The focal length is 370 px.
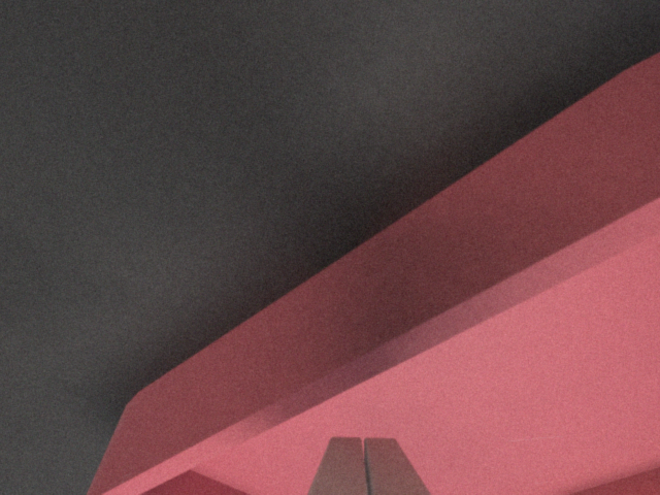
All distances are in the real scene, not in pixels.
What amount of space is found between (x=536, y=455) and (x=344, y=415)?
3.03 inches

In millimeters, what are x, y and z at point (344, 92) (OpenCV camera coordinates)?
(3, -26, 62)

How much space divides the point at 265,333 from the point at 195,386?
0.023 metres

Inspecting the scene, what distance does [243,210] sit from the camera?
0.243 feet

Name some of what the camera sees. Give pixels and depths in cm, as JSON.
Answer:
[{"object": "tray", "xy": [423, 286], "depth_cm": 6.0}]

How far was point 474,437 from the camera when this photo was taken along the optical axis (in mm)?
124

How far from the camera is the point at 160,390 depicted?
0.323 feet

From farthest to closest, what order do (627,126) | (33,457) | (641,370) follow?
(33,457) > (641,370) > (627,126)

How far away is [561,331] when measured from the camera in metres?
0.094

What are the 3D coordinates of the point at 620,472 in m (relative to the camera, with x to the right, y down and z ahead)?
(0.114, 0.089, 0.144)

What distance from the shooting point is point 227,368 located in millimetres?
83

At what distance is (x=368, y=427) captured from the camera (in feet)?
0.386

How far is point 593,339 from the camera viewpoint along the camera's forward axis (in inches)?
3.81

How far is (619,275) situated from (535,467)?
9.5 cm

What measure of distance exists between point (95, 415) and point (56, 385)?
0.017 m

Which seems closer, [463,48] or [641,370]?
[463,48]

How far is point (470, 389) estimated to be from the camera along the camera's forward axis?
108mm

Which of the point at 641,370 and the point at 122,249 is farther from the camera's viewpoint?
the point at 641,370
